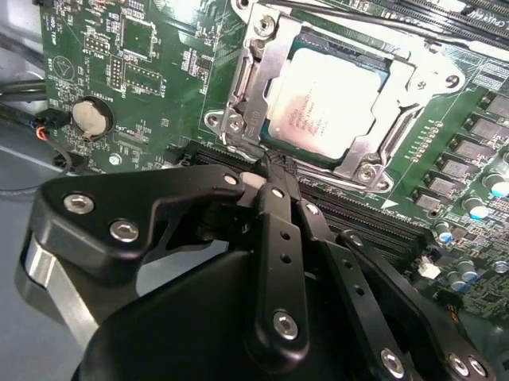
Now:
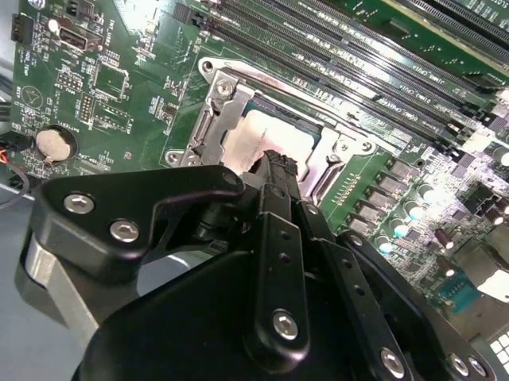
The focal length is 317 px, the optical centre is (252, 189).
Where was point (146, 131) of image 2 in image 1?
[181, 92]
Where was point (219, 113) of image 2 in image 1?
[260, 60]
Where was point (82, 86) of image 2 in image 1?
[109, 49]
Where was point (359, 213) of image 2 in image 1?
[441, 171]
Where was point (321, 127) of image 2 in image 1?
[390, 61]
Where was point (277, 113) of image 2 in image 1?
[331, 51]
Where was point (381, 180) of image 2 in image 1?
[473, 125]
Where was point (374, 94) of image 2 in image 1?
[464, 5]
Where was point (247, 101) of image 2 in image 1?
[293, 40]
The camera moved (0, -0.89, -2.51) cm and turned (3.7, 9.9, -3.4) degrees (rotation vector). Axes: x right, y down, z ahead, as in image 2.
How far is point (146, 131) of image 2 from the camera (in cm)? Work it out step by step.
Match in image 1: (181, 92)
Lens distortion: small
With the camera's turn undone = (181, 92) rotated by (-3.7, -9.9, 3.4) degrees = (128, 104)
Disparity in y = 104 − 131 = -27 px
Pixels from centre = 104 − 189 = -85 px
Depth = (focal length × move down − pixels from centre × move ahead) ÷ disparity = (317 × (-0.89) − (-85) × (-2.51)) ÷ (-27) = (-282.13 − 213.35) ÷ (-27) = -495.48 ÷ (-27) = 18.4 cm
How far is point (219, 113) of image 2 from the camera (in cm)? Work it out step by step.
Match in image 1: (260, 60)
Lens distortion: small
With the camera's turn undone = (260, 60) rotated by (-3.7, -9.9, 3.4) degrees = (212, 81)
Disparity in y = 81 − 113 = -32 px
Pixels from centre = 81 − 189 = -108 px
Depth = (focal length × move down − pixels from centre × move ahead) ÷ disparity = (317 × (-0.89) − (-108) × (-2.51)) ÷ (-32) = (-282.13 − 271.08) ÷ (-32) = -553.21 ÷ (-32) = 17.3 cm
